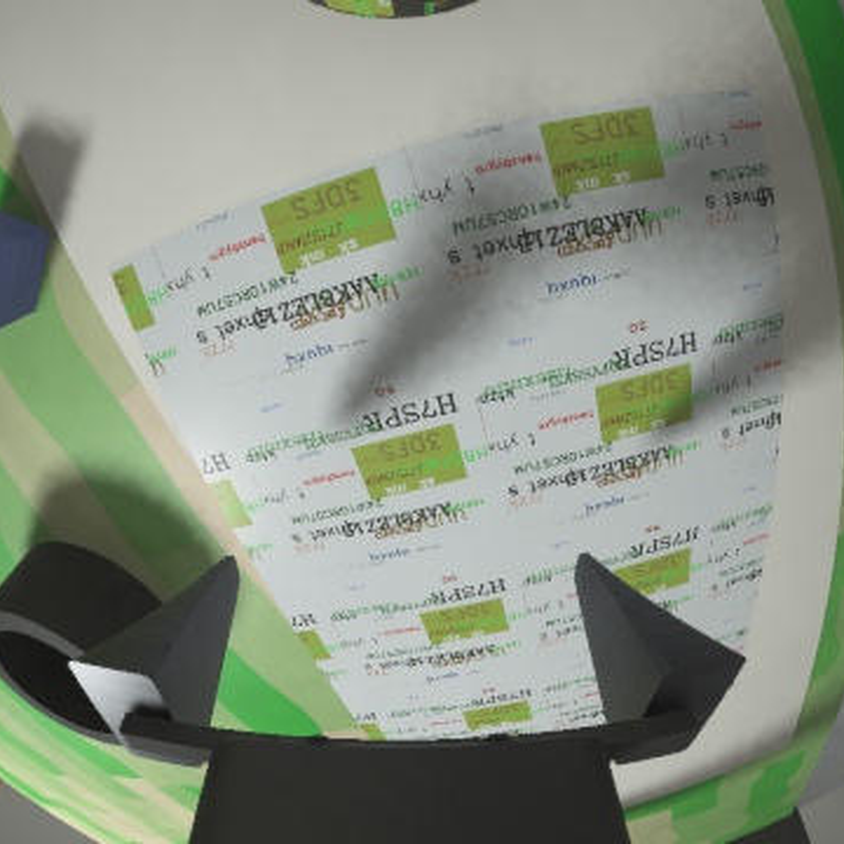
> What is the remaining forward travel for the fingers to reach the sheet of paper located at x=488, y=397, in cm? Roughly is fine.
3 cm
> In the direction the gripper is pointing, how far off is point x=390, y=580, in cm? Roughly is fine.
3 cm
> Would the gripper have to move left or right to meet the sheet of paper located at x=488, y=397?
right
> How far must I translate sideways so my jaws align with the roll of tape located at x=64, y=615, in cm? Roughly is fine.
left by 14 cm
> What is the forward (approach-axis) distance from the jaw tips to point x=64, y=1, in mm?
34 mm
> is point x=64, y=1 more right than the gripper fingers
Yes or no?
no
